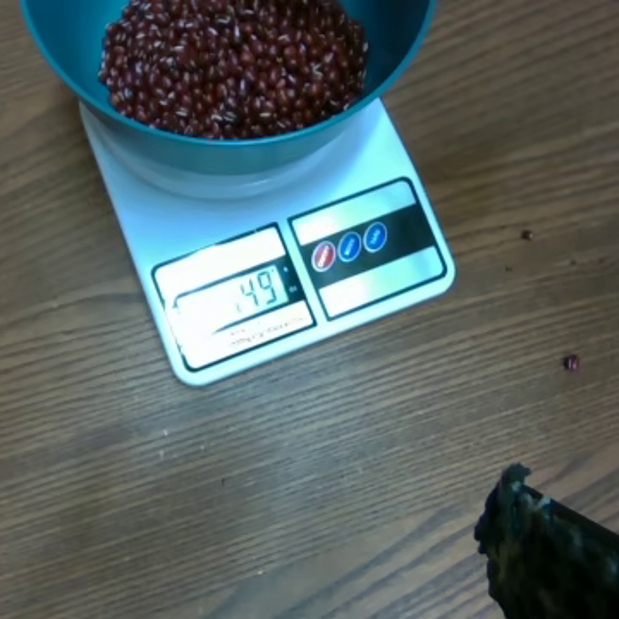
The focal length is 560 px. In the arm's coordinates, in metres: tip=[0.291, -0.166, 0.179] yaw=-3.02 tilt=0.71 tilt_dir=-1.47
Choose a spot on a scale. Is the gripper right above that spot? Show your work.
Scale: at (243, 327)
Going straight down, the gripper lands at: (216, 474)
Offset right in the picture ≈ 0.012 m
Offset up in the picture ≈ 0.070 m
Picture right, in the arm's axes = (cos(yaw), sin(yaw)) = (cos(-3.02), sin(-3.02)) = (-0.993, -0.121)
Picture up, in the arm's axes = (-sin(yaw), cos(yaw)) = (0.121, -0.993)
Move = offset right × picture right + offset up × picture up = 0.012 × (-0.993, -0.121) + 0.070 × (0.121, -0.993) = (-0.003, -0.071) m
New position = tip + move = (0.291, -0.166) + (-0.003, -0.071) = (0.288, -0.237) m
Length of the move = √((-0.003)² + (-0.071)²) = 0.071 m
Lined up (within 0.02 m)? 0.071 ≥ 0.02, so no
